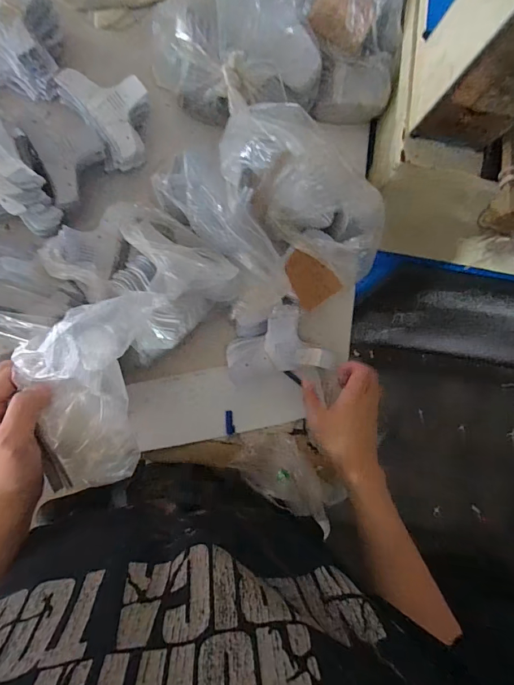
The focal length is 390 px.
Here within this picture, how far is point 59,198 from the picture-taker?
514 mm

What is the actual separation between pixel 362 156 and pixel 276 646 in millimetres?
677

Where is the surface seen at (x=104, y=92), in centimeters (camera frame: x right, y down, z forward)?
(-20.8, -34.0, 53.3)

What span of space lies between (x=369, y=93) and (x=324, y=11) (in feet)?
0.45

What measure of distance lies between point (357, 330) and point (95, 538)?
130.9 cm

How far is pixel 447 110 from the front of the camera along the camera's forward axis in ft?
1.54

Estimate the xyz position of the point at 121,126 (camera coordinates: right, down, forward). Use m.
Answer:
(-0.187, -0.298, 0.539)

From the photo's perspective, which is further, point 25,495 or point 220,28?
point 220,28

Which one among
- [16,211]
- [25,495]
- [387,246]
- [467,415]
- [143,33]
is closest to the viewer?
[25,495]

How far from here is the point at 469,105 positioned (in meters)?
0.46

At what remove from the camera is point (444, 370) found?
154.4cm

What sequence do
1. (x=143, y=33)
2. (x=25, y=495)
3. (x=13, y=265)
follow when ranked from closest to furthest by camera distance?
(x=25, y=495) → (x=13, y=265) → (x=143, y=33)

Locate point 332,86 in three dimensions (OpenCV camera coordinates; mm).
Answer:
(115, -393, 598)

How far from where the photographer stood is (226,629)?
233 millimetres

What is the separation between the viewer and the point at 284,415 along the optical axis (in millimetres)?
723

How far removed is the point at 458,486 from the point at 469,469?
0.273ft

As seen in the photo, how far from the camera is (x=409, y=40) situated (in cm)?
55.0

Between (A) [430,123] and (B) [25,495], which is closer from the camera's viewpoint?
(B) [25,495]

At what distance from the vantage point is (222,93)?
562 mm

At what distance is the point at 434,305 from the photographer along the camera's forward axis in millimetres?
1092

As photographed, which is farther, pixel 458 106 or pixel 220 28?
pixel 220 28

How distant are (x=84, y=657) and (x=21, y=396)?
18.8 centimetres

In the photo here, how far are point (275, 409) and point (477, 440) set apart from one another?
3.892 ft
